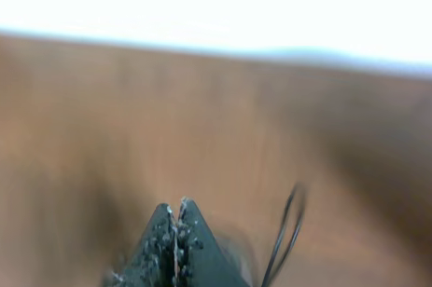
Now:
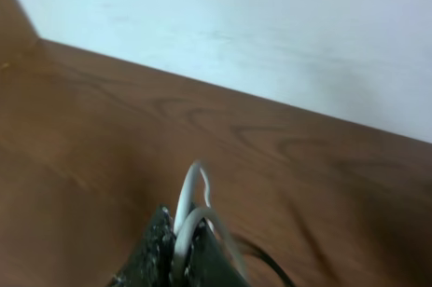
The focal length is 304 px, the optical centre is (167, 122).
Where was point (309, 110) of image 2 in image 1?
[282, 54]
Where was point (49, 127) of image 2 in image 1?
[7, 119]
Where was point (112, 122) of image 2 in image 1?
[75, 102]
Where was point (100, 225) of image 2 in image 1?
[80, 215]
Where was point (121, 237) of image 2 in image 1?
[105, 223]
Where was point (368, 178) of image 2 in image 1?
[351, 115]
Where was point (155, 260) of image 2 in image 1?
on the gripper
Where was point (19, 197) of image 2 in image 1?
out of view
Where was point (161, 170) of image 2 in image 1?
[137, 144]
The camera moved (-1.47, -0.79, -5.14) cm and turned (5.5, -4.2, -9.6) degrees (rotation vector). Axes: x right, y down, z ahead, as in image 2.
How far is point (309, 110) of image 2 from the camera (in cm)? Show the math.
Match in image 1: (282, 54)
Lens distortion: small
With the camera's turn undone = (282, 54) rotated by (-5.5, 4.2, 9.6) degrees = (314, 105)
Shift in x = 314 - 309 = 5 px, too small to triangulate
Depth by eye ≈ 63.4 cm
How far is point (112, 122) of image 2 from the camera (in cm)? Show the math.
Match in image 1: (75, 102)
Lens distortion: small
With the camera's turn undone = (75, 102) rotated by (-5.5, 4.2, 9.6) degrees = (101, 118)
Shift in x = 101 - 112 = -11 px
Pixels from centre = 101 - 167 = -66 px
Depth = (focal length · move right - pixels from centre · move ahead) / shift = (304 · (-1.47) - (-66) · (-5.14)) / (-11) = (-446.88 - 339.24) / (-11) = -786.12 / (-11) = 71.5 cm
